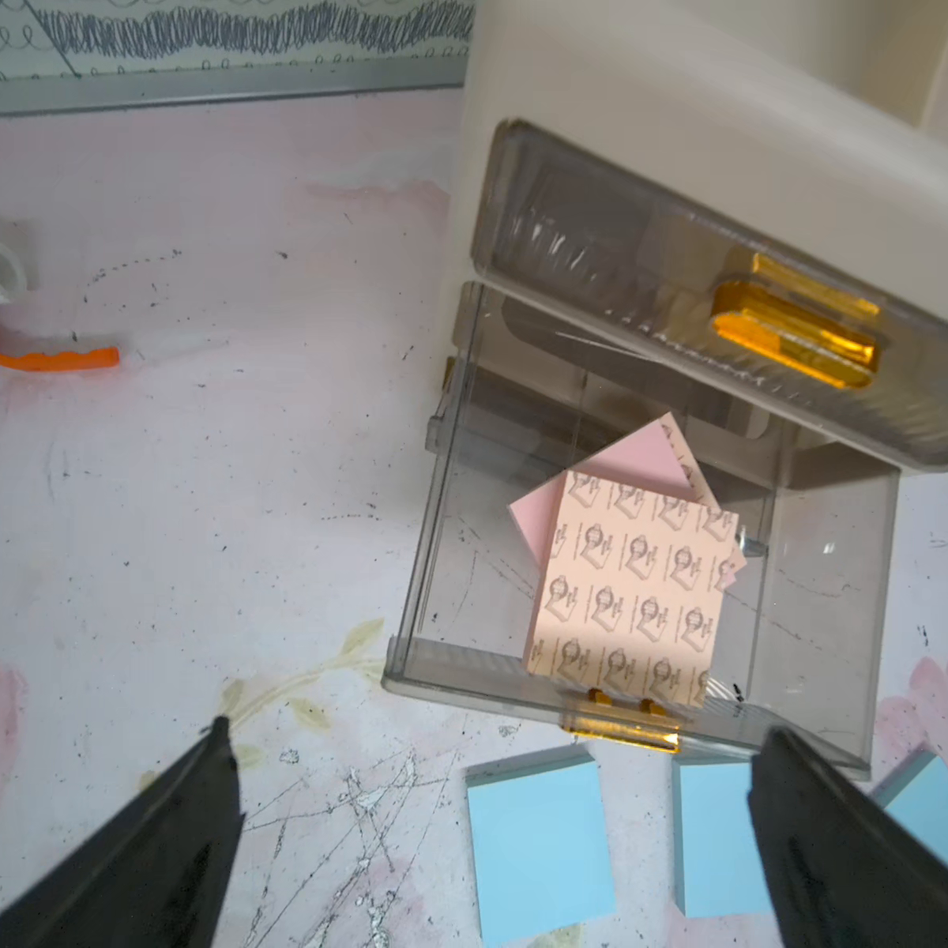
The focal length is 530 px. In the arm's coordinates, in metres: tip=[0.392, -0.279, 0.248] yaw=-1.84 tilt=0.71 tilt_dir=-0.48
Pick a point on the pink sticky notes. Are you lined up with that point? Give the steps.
Pink sticky notes: pixel (631, 592)
Spot straight below the gripper: (430, 643)
Error right in the image ≈ 0.076 m
Error up in the image ≈ 0.028 m
Image right, in the arm's axes = (cos(yaw), sin(yaw)) = (cos(-1.84), sin(-1.84)) = (-0.266, -0.964)
Image up, in the arm's axes = (-sin(yaw), cos(yaw)) = (0.964, -0.266)
Move = error right * image right + error up * image up = 0.076 * (-0.266, -0.964) + 0.028 * (0.964, -0.266) = (0.007, -0.081) m
New position = tip + move = (0.392, -0.279) + (0.007, -0.081) = (0.399, -0.360) m
Length of the move = sqrt(0.007^2 + (-0.081)^2) = 0.081 m
Lined up (within 0.02 m)? 0.081 >= 0.02, so no
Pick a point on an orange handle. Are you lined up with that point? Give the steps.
Orange handle: pixel (50, 361)
Spot straight below the gripper: (430, 643)
Error right in the image ≈ -0.210 m
Error up in the image ≈ 0.144 m
Image right, in the arm's axes = (cos(yaw), sin(yaw)) = (cos(-1.84), sin(-1.84)) = (-0.266, -0.964)
Image up, in the arm's axes = (-sin(yaw), cos(yaw)) = (0.964, -0.266)
Move = error right * image right + error up * image up = -0.210 * (-0.266, -0.964) + 0.144 * (0.964, -0.266) = (0.195, 0.164) m
New position = tip + move = (0.392, -0.279) + (0.195, 0.164) = (0.587, -0.115) m
Length of the move = sqrt(0.195^2 + 0.164^2) = 0.255 m
Lined up (within 0.02 m)? 0.255 >= 0.02, so no
